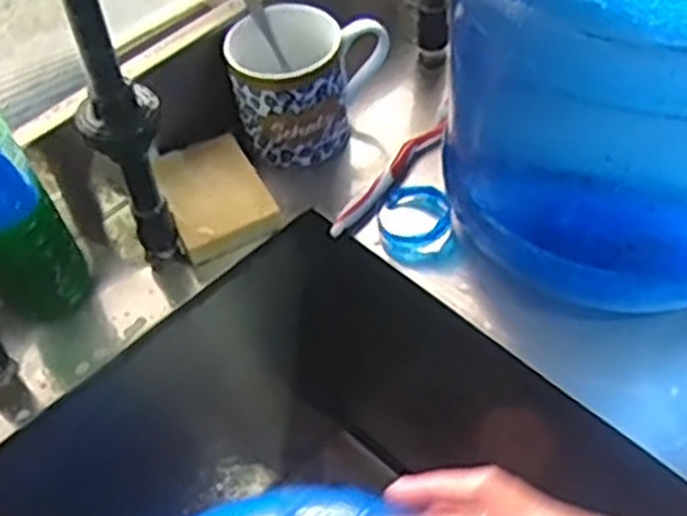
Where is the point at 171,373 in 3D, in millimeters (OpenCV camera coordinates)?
(-193, 129, 975)

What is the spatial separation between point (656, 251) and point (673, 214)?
0.094ft

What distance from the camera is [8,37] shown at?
728 millimetres

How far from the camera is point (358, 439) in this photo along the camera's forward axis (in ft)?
3.107

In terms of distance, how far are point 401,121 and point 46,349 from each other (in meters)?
0.374

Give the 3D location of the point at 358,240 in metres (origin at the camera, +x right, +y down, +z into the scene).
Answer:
(0.012, -0.013, 0.676)

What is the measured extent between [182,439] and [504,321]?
482 mm

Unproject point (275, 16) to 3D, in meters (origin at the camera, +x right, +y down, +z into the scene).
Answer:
(-0.054, -0.193, 0.705)

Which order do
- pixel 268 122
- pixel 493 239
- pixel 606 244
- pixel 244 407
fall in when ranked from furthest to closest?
pixel 244 407, pixel 268 122, pixel 493 239, pixel 606 244

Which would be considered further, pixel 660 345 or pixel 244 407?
pixel 244 407

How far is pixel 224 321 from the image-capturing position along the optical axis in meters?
0.983

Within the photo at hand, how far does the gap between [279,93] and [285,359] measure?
40.1 cm

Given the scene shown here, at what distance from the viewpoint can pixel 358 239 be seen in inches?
26.60

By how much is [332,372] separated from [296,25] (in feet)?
1.355

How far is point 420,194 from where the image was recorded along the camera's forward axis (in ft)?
2.270

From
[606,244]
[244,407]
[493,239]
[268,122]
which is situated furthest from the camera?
[244,407]

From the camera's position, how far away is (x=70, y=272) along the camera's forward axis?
64.9cm

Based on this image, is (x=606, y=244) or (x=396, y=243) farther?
(x=396, y=243)

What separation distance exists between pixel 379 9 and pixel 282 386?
0.421 m

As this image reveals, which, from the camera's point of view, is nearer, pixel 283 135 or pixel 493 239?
pixel 493 239

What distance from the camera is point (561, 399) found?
1.910 ft

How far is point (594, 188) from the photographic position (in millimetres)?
550

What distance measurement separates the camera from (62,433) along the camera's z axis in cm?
92.2
